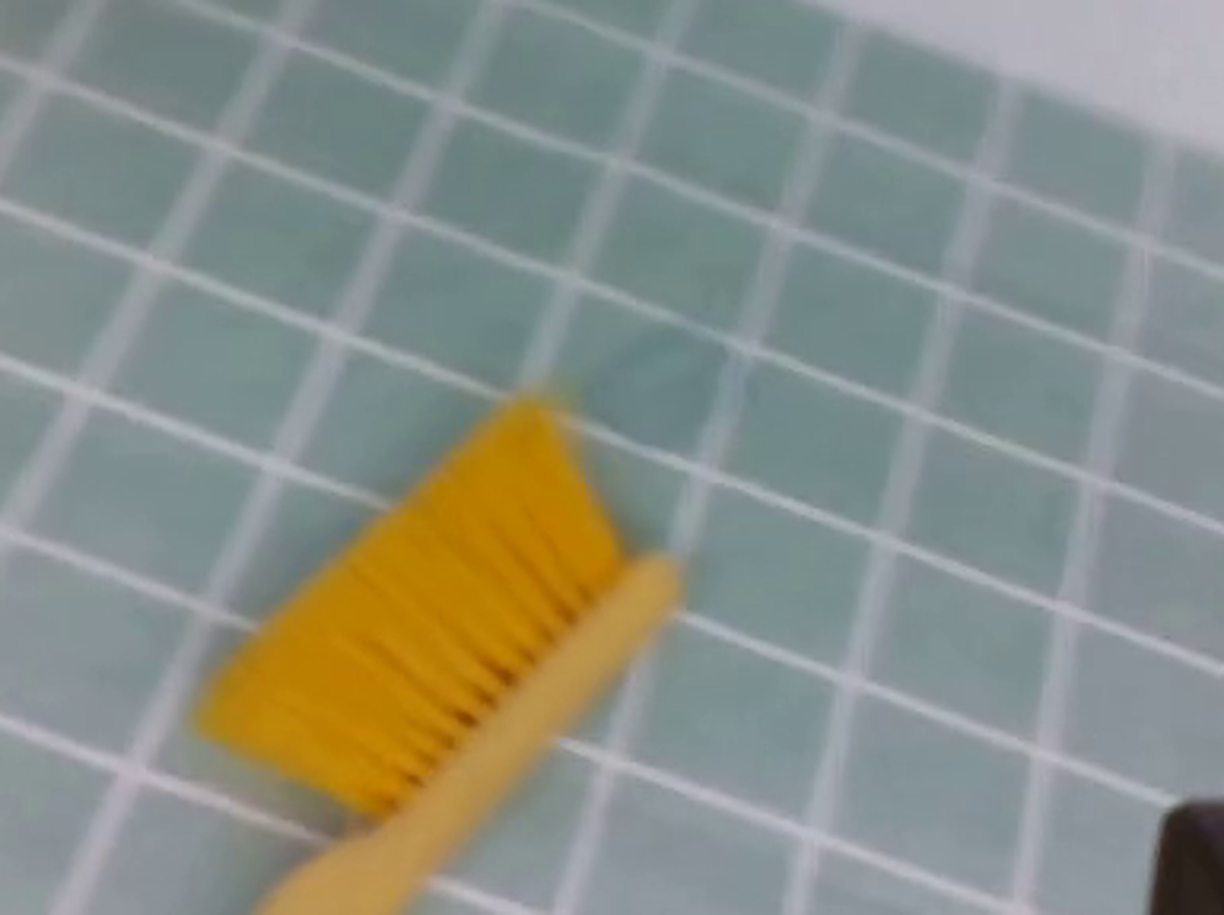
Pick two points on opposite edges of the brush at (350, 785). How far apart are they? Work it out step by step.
Physical size: about 5.8 cm
Endpoints: (213, 681), (446, 858)
Apparent size = sqrt((446 - 213)^2 + (858 - 681)^2) = 293 px
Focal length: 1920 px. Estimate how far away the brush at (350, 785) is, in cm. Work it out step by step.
Distance from the camera = focal length * physical size / apparent size = 1920 * 5.8 / 293 = 38.0 cm
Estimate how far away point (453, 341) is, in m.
0.458
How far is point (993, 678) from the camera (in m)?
0.443
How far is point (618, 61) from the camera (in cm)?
50.9
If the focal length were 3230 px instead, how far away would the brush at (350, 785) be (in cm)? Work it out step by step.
Distance from the camera = focal length * physical size / apparent size = 3230 * 5.8 / 293 = 63.9 cm
